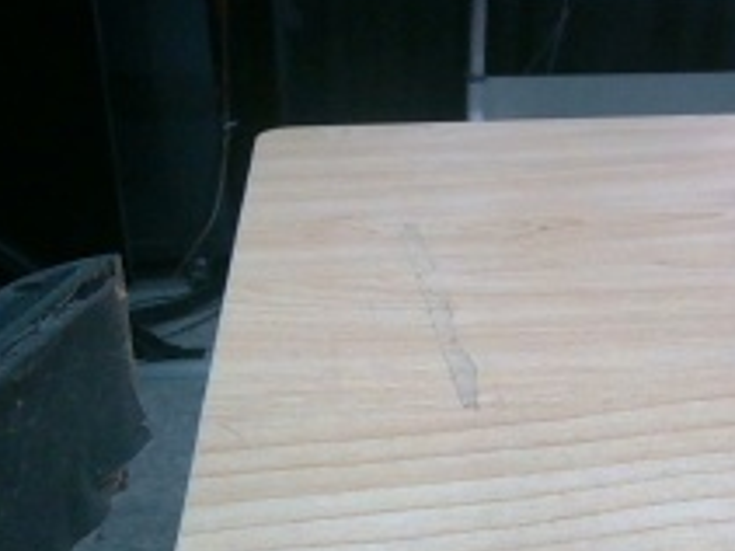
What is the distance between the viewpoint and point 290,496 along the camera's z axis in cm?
19.3

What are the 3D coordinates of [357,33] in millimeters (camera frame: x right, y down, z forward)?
(-14, -353, 1101)

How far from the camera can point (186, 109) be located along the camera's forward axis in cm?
113.2

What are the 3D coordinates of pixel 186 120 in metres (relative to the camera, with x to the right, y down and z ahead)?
(-0.266, -0.230, 1.139)

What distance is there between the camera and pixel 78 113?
1.116 meters

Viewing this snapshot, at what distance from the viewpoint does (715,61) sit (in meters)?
1.178

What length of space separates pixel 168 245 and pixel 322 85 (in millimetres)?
359

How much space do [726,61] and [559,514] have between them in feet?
3.932

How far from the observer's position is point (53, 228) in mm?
1194

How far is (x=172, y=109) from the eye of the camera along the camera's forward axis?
113.2 centimetres

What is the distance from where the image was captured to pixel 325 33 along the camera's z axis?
1099 millimetres

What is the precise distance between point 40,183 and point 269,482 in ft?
3.548

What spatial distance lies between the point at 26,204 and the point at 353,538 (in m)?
1.127

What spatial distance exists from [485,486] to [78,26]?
1.048 metres

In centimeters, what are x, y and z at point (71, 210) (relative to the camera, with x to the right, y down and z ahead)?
(-44.8, -9.8, 118.4)

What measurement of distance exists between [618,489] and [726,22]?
3.862ft

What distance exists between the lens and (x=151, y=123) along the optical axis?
1.139 meters

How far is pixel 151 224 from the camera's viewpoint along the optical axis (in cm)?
121.6
